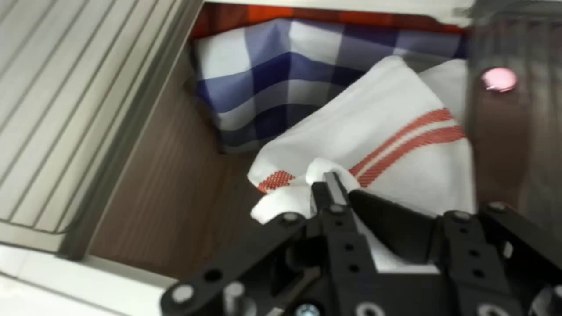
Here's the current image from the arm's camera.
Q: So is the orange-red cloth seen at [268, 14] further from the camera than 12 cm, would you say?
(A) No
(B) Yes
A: (B)
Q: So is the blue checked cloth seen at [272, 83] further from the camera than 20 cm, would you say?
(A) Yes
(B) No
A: (A)
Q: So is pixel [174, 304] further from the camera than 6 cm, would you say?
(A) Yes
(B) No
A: (A)
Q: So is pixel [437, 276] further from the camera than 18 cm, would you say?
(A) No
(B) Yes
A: (A)
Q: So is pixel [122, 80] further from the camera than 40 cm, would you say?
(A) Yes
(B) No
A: (B)
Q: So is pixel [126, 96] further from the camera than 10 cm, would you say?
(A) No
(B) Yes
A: (B)
